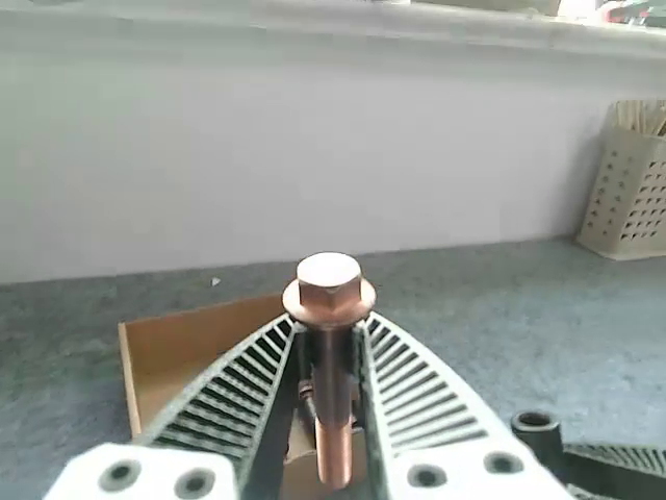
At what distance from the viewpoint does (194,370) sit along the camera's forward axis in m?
0.372

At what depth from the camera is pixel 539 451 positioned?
0.179m

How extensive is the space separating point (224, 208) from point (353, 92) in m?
0.179

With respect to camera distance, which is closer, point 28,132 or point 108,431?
point 108,431

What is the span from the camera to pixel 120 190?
0.450 m

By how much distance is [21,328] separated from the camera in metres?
0.399

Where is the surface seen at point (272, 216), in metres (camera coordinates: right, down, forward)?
(-0.066, -0.036, 0.514)

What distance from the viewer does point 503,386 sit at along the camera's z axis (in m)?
0.393

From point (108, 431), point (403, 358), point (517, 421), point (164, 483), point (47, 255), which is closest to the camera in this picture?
point (164, 483)

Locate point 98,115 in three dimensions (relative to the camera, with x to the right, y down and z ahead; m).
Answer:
(-0.206, -0.118, 0.415)

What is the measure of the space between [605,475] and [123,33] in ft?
1.442

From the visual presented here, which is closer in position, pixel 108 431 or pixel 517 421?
pixel 517 421

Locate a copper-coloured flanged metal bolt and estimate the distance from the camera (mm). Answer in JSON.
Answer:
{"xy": [330, 302], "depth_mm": 115}

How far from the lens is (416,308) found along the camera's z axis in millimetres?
482

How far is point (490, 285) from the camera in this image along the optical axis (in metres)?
0.540

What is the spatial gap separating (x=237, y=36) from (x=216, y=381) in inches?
15.42

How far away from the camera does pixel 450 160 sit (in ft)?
1.830

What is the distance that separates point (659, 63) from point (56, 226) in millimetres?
725
